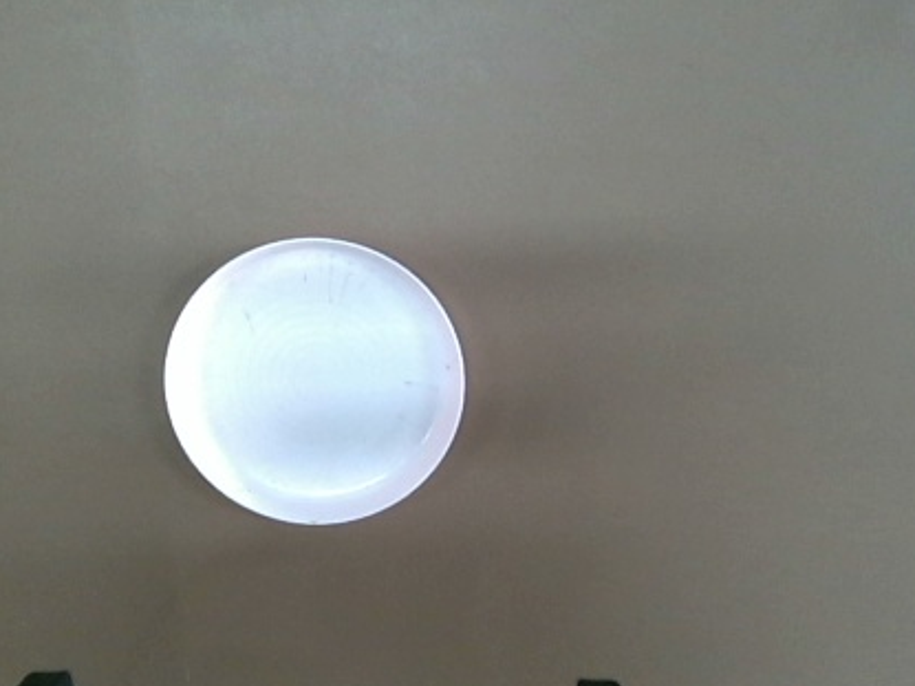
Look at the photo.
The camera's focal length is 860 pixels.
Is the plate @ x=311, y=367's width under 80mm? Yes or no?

no

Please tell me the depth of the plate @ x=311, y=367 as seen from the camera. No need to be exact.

54cm

